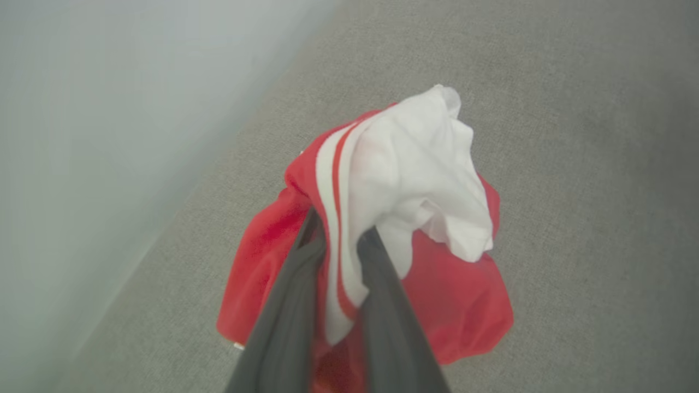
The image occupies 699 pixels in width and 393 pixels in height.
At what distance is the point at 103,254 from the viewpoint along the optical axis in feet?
1.34

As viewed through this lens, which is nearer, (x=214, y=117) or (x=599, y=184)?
(x=599, y=184)

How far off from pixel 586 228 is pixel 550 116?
0.12 meters

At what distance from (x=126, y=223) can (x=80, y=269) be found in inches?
3.59

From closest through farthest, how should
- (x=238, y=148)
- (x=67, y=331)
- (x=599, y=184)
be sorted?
(x=599, y=184) < (x=238, y=148) < (x=67, y=331)

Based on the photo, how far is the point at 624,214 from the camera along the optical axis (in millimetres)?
228

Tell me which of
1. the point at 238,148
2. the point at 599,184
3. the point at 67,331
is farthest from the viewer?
the point at 67,331

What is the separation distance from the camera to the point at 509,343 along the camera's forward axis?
20.0cm

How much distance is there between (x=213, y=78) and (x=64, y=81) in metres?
0.19

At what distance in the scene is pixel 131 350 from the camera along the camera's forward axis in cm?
25.4

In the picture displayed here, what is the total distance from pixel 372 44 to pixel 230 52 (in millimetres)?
250

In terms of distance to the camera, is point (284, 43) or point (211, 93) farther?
point (284, 43)

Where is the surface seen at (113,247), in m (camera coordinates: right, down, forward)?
(-0.381, 0.097, 0.419)

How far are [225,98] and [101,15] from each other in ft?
0.66

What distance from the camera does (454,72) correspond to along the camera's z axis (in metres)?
0.31

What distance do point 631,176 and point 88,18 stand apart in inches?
23.14

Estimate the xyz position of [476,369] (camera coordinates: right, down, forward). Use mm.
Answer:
(96, 137, 196)

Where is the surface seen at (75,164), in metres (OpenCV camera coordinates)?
(-0.354, -0.031, 0.330)

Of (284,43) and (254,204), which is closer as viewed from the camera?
(254,204)

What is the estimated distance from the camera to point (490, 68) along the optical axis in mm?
303

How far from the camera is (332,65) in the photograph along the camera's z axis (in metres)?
0.36

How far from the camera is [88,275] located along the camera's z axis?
0.40 metres

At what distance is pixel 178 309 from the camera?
25.9cm
